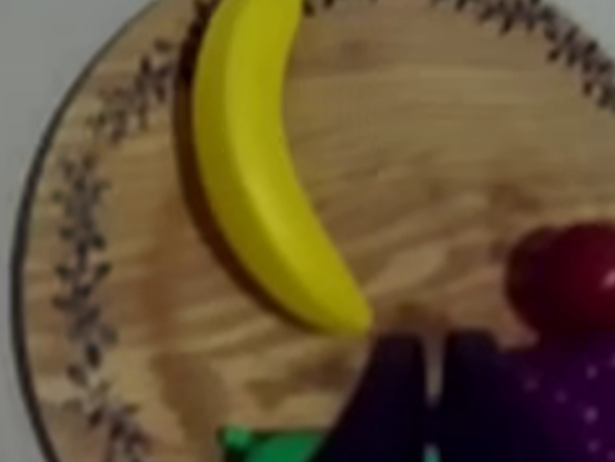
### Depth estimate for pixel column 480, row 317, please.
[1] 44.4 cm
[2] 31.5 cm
1

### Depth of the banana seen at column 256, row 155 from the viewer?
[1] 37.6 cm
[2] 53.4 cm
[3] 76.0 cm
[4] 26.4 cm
1

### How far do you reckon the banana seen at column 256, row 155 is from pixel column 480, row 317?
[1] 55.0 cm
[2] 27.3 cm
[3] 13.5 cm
3

